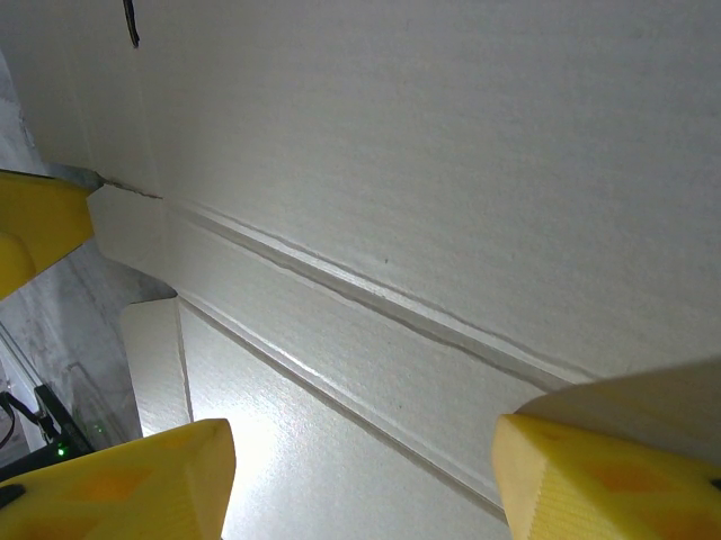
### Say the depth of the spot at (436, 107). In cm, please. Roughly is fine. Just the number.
8

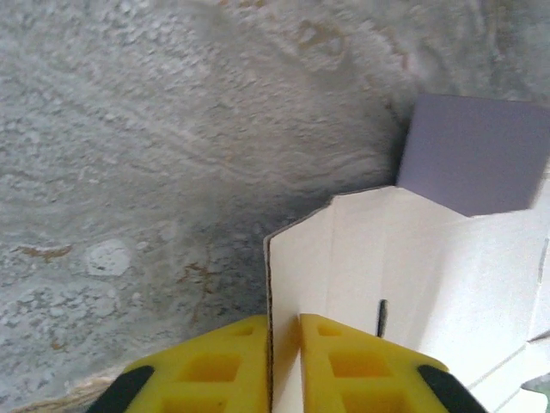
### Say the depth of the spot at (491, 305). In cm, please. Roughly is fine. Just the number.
22

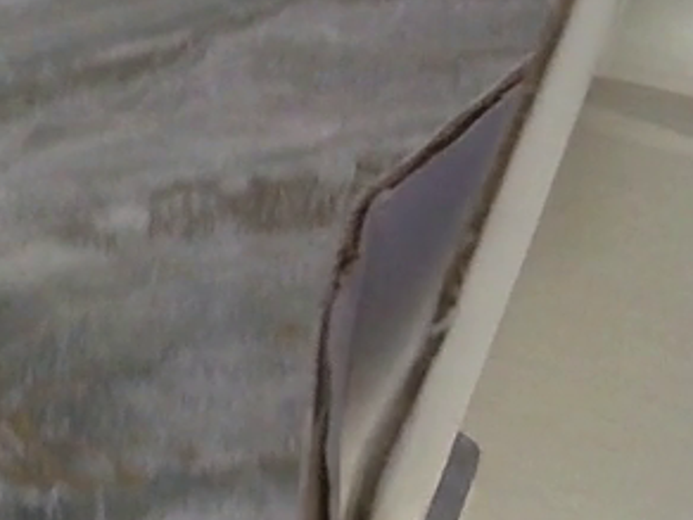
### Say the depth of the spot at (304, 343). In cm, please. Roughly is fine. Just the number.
26

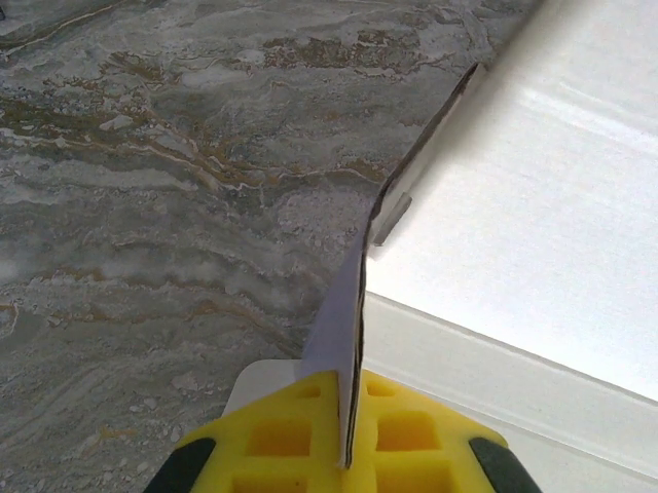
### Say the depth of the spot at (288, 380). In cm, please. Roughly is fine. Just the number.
19

